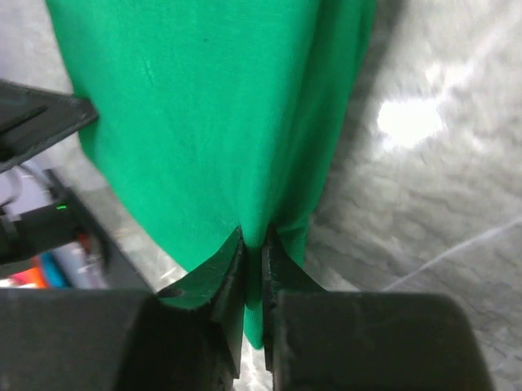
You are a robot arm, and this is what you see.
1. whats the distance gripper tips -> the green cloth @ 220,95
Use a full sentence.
The distance separating the green cloth @ 220,95 from the fingertips is 0.064 m.
